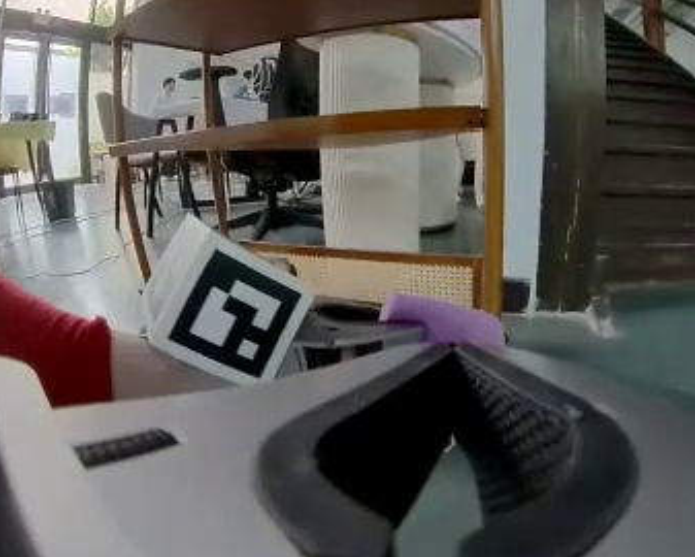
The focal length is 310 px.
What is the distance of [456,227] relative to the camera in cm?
138.0

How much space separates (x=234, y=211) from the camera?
2.075 m

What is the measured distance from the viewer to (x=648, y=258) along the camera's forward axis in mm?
602

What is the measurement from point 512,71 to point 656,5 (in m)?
2.620

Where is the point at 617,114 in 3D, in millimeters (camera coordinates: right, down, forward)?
(1185, -698, 907)

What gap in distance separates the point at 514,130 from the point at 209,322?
647mm

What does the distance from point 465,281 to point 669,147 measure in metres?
1.086

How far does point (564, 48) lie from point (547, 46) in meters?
0.037

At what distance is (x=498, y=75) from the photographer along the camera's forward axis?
21.9 cm

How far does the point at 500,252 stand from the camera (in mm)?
296

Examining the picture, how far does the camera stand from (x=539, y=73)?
461 mm

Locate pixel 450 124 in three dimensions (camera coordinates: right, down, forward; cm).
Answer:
(8.5, -13.3, 23.9)

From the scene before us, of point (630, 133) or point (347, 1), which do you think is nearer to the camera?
point (347, 1)

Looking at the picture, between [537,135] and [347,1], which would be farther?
[537,135]

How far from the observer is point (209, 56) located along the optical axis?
0.604 metres

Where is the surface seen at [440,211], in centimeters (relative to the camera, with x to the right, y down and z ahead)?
(41.6, -30.0, 136.8)

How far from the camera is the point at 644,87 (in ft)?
3.080

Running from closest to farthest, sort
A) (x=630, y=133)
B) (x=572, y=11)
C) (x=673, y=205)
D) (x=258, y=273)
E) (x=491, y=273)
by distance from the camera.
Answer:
(x=258, y=273) < (x=491, y=273) < (x=572, y=11) < (x=673, y=205) < (x=630, y=133)

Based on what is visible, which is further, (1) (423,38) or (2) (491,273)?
(1) (423,38)

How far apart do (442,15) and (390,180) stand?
0.412 meters

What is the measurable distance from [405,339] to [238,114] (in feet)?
6.350

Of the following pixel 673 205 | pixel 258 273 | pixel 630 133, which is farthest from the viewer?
pixel 630 133

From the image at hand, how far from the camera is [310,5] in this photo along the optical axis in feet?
1.178
